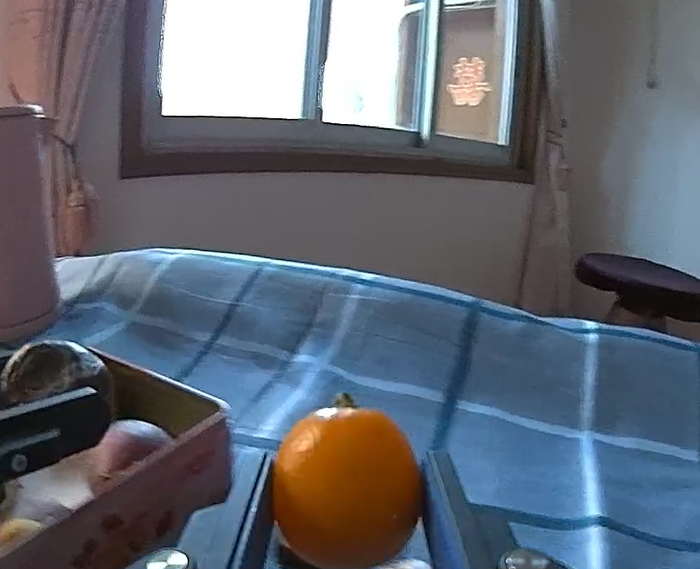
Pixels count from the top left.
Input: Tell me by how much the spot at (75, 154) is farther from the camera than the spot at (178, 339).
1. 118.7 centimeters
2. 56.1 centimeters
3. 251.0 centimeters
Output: 2
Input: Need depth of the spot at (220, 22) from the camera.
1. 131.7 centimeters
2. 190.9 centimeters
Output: 1
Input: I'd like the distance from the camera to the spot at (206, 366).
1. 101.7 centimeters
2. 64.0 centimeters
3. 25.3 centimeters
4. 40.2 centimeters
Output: 4
